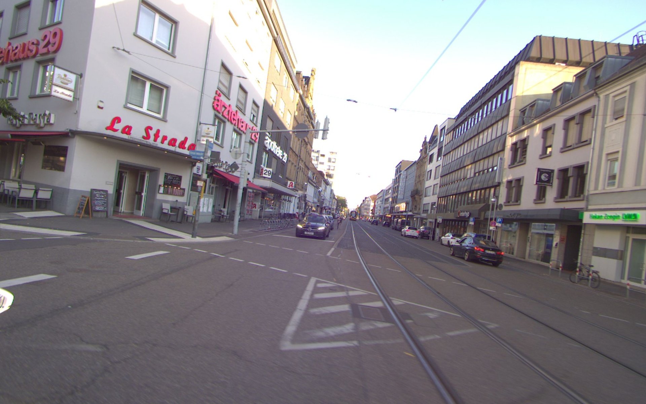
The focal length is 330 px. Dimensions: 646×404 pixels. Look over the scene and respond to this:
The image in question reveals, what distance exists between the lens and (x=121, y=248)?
798 centimetres

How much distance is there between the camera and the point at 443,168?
54654mm

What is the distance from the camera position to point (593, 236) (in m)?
19.5

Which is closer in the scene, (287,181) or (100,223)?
(100,223)

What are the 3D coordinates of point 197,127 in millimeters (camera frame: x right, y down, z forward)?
(-6875, -4362, 18022)

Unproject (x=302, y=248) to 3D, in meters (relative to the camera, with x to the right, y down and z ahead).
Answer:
(-0.88, 1.43, 13.13)

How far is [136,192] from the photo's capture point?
17.4 metres

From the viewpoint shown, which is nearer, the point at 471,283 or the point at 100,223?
the point at 471,283

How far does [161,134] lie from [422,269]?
13352 mm

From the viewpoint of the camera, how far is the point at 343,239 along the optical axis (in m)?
19.9

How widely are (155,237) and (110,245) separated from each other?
2.62m

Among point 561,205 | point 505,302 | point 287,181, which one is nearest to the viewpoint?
point 505,302

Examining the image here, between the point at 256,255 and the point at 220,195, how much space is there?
13812 mm

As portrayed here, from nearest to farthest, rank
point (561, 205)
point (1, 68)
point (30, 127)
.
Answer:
point (30, 127)
point (1, 68)
point (561, 205)

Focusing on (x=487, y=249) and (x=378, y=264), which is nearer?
(x=378, y=264)

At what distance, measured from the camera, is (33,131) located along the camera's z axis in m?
13.7

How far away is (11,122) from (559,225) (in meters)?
32.2

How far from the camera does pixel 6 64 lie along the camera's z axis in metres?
16.8

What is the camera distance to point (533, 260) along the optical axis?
2527 cm

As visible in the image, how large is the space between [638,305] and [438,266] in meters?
6.48

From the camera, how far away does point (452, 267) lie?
13385mm

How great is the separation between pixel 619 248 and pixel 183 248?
21.2 meters

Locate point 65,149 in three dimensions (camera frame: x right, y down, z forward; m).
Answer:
(-10.50, -2.38, 13.47)
